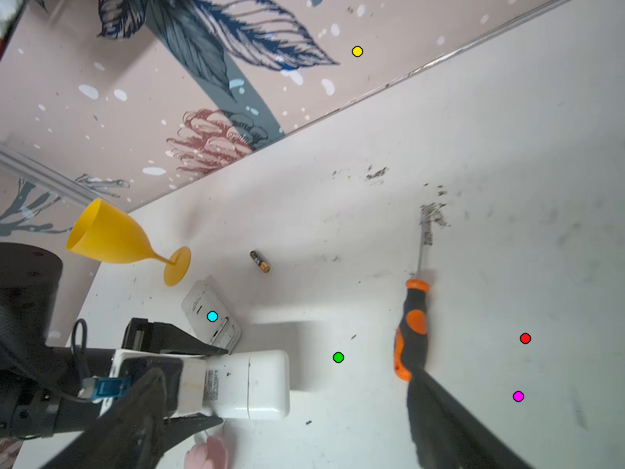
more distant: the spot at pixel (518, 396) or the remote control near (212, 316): The remote control near (212, 316).
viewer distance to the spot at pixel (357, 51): 397 mm.
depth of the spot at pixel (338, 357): 272 mm.
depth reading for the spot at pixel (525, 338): 214 mm.
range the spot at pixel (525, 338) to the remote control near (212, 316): 335 mm.
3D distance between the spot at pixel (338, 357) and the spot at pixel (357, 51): 394 mm.
